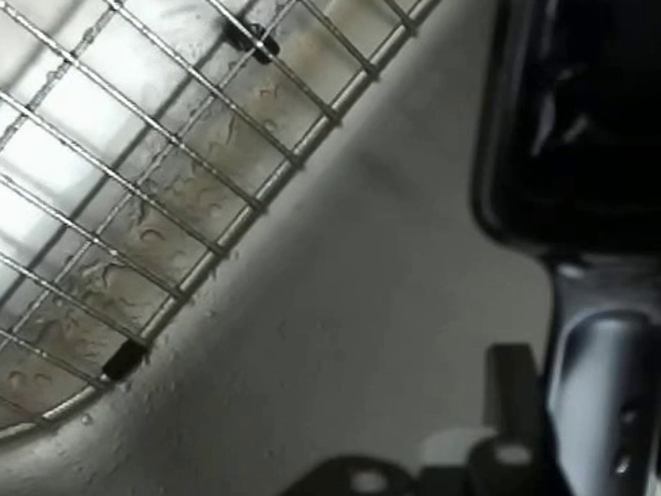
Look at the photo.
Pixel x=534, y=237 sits 5.4 in from the camera.
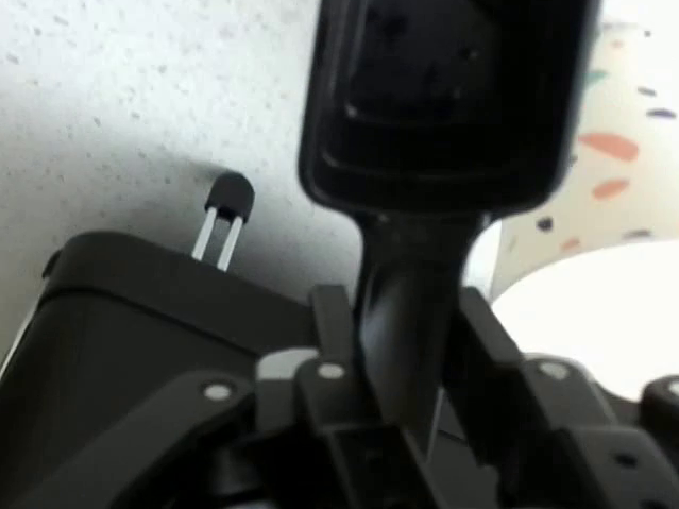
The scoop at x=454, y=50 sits 5.2 in from the camera.
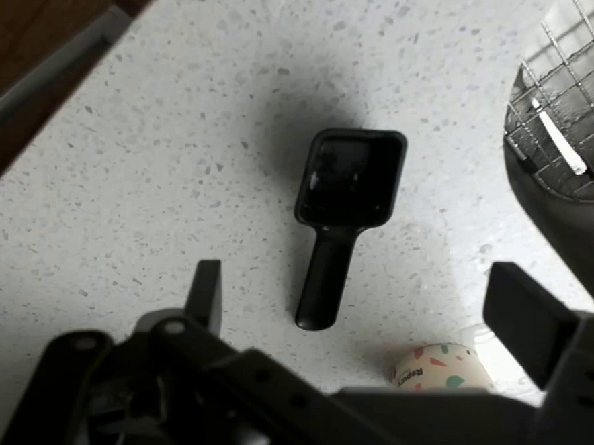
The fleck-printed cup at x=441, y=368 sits 12.2 in from the camera.
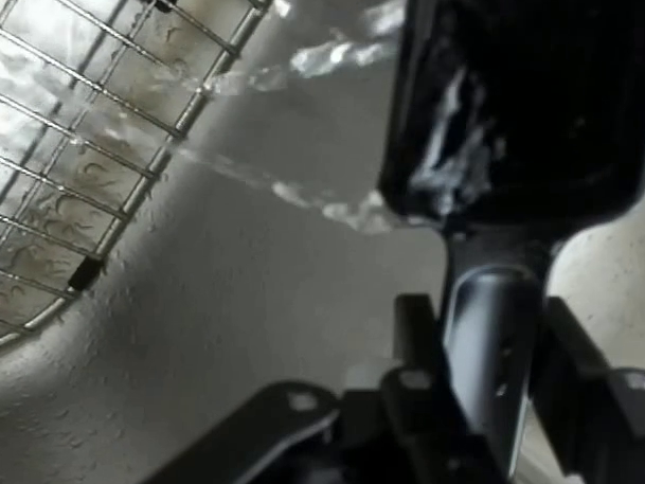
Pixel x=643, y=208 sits 11.6 in from the camera.
